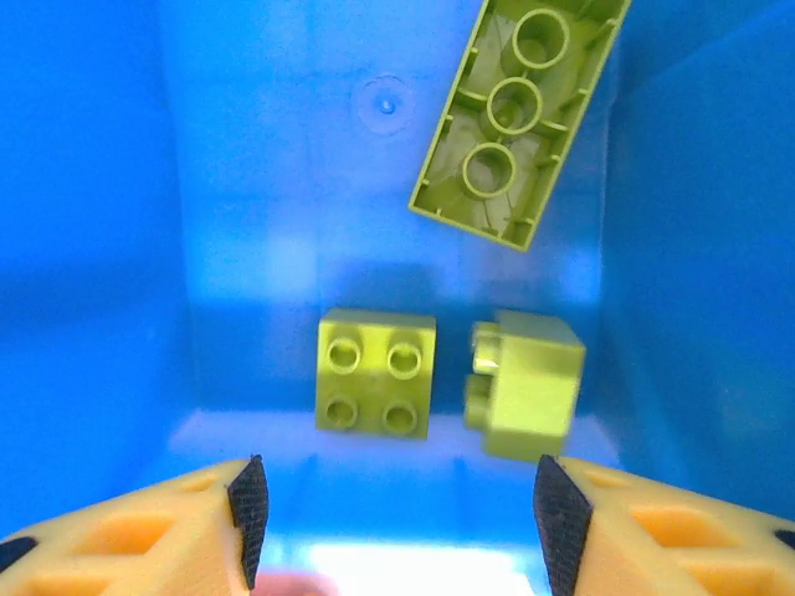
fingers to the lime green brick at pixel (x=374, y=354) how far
Looks like 4.3 centimeters.

